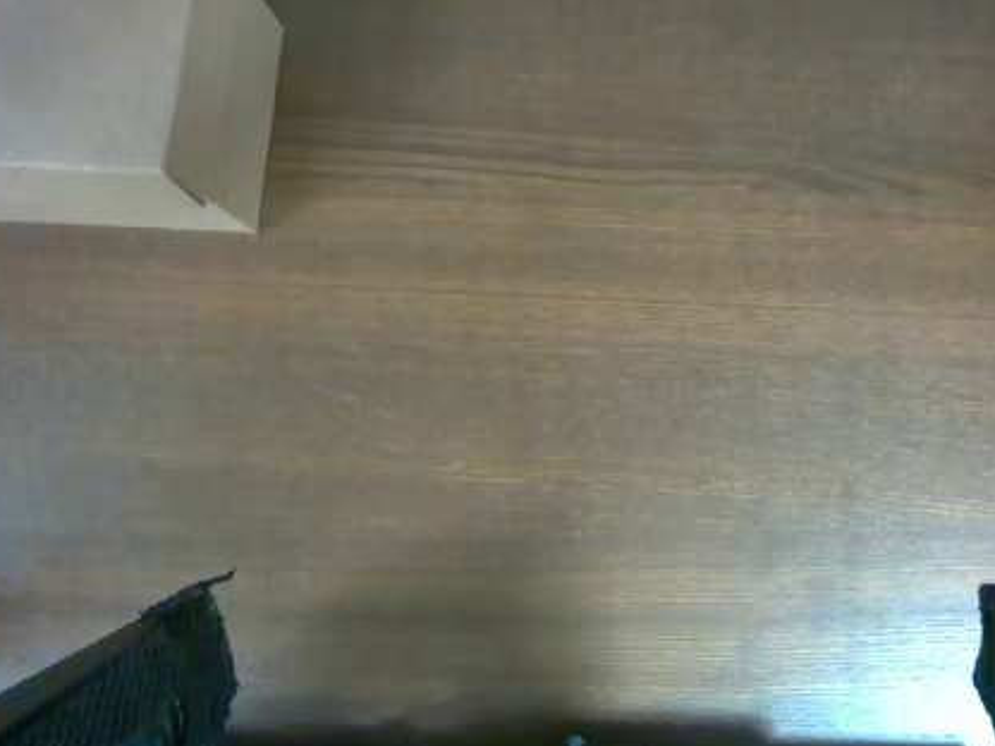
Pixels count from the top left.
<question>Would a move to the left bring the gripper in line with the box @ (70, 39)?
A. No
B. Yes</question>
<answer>B</answer>
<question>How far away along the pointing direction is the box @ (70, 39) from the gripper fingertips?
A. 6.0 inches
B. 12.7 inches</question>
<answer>B</answer>
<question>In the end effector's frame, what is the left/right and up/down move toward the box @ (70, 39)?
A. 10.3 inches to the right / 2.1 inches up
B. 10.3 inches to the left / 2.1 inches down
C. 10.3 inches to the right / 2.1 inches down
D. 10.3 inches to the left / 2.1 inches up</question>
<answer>D</answer>
